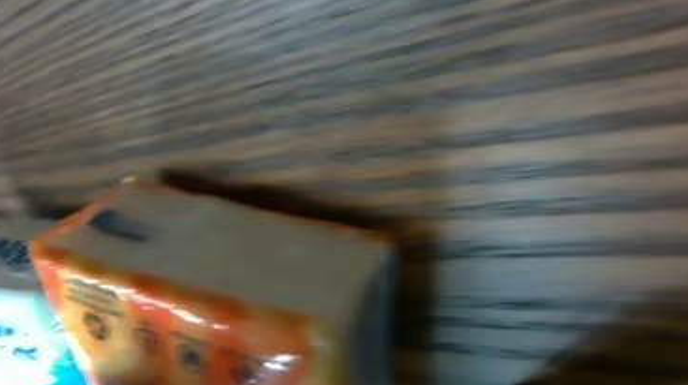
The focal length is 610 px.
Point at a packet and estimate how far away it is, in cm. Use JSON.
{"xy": [220, 297], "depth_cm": 7.7}
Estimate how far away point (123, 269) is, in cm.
8.4
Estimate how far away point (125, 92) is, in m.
0.10
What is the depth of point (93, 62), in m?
0.10
